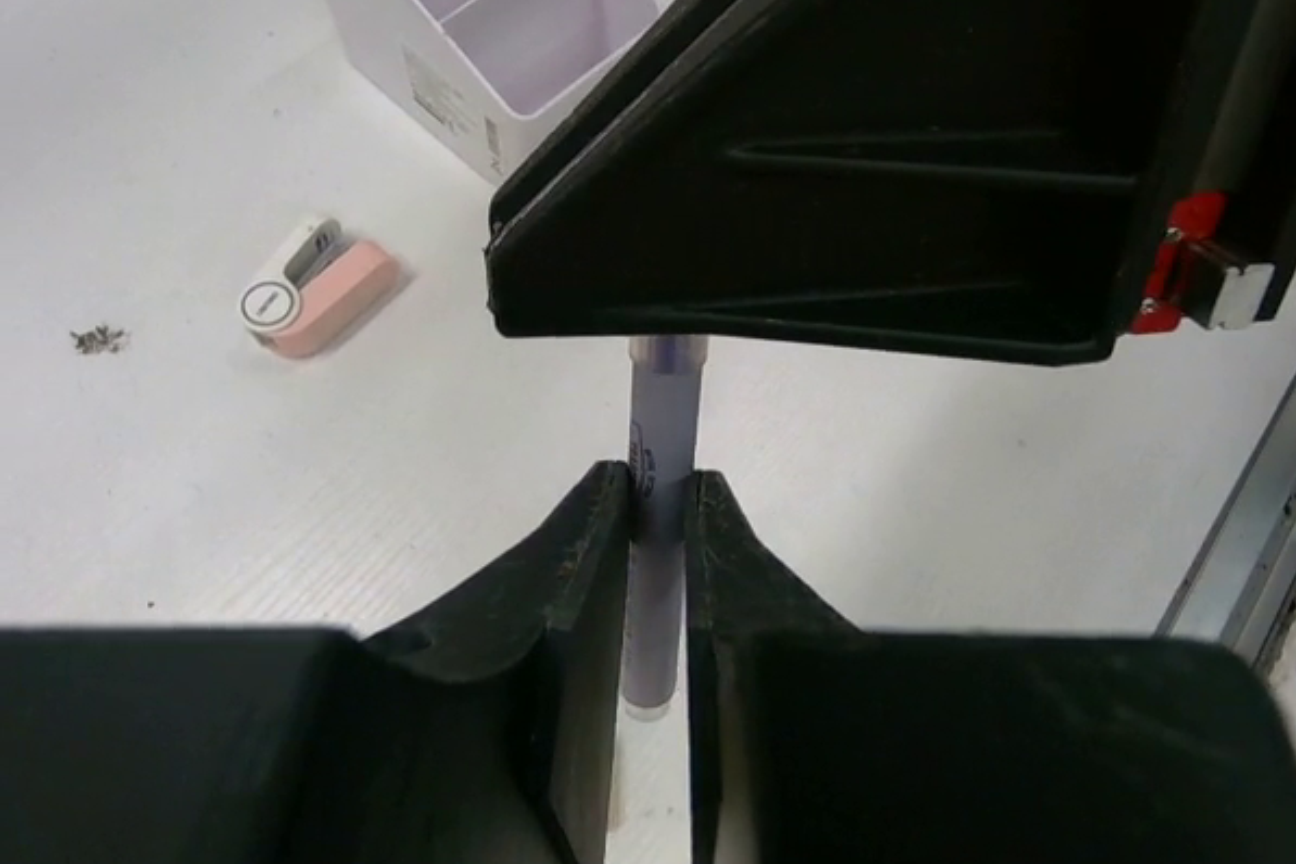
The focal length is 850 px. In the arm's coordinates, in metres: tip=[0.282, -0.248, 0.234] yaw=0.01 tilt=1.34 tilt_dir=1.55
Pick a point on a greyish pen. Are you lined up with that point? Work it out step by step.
Greyish pen: pixel (658, 398)
Going straight down, the gripper lands at: (654, 485)
Offset right in the picture ≈ -0.002 m
Offset up in the picture ≈ 0.007 m
Picture right, in the arm's axes = (cos(yaw), sin(yaw)) = (cos(0.01), sin(0.01)) = (1.000, 0.010)
Picture up, in the arm's axes = (-sin(yaw), cos(yaw)) = (-0.010, 1.000)
Move = offset right × picture right + offset up × picture up = -0.002 × (1.000, 0.010) + 0.007 × (-0.010, 1.000) = (-0.002, 0.007) m
Goal = tip + move = (0.282, -0.248) + (-0.002, 0.007) = (0.280, -0.241) m
Length of the move = √((-0.002)² + 0.007²) = 0.007 m
Lined up (within 0.02 m)? 0.007 < 0.02, so yes
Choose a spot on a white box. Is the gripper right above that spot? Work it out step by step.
White box: pixel (446, 94)
Going straight down, the gripper lands at: (654, 485)
Offset right in the picture ≈ -0.087 m
Offset up in the picture ≈ 0.236 m
Picture right, in the arm's axes = (cos(yaw), sin(yaw)) = (cos(0.01), sin(0.01)) = (1.000, 0.010)
Picture up, in the arm's axes = (-sin(yaw), cos(yaw)) = (-0.010, 1.000)
Move = offset right × picture right + offset up × picture up = -0.087 × (1.000, 0.010) + 0.236 × (-0.010, 1.000) = (-0.089, 0.235) m
Goal = tip + move = (0.282, -0.248) + (-0.089, 0.235) = (0.193, -0.013) m
Length of the move = √((-0.089)² + 0.235²) = 0.251 m
Lined up (within 0.02 m)? 0.251 ≥ 0.02, so no
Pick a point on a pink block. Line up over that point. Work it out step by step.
Pink block: pixel (326, 296)
Going straight down, the gripper lands at: (654, 485)
Offset right in the picture ≈ -0.130 m
Offset up in the picture ≈ 0.145 m
Picture right, in the arm's axes = (cos(yaw), sin(yaw)) = (cos(0.01), sin(0.01)) = (1.000, 0.010)
Picture up, in the arm's axes = (-sin(yaw), cos(yaw)) = (-0.010, 1.000)
Move = offset right × picture right + offset up × picture up = -0.130 × (1.000, 0.010) + 0.145 × (-0.010, 1.000) = (-0.131, 0.144) m
Goal = tip + move = (0.282, -0.248) + (-0.131, 0.144) = (0.151, -0.104) m
Length of the move = √((-0.131)² + 0.144²) = 0.195 m
Already lined up (within 0.02 m)? 0.195 ≥ 0.02, so no
